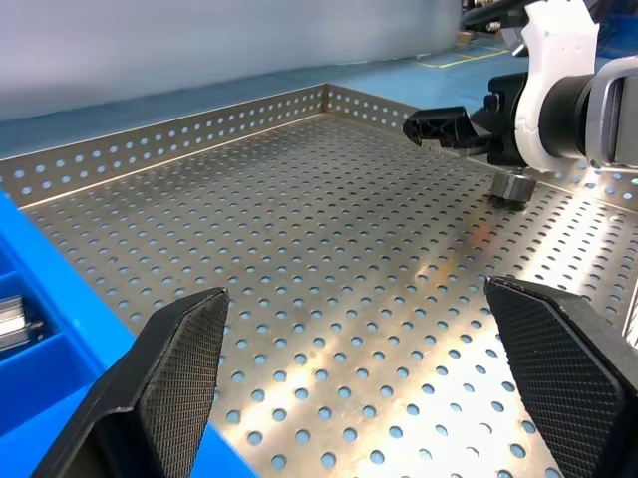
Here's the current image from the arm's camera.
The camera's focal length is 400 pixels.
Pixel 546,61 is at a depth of 24.3cm.
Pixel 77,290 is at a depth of 16.6cm.
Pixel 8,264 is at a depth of 22.1cm.
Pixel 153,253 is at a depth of 28.1cm.
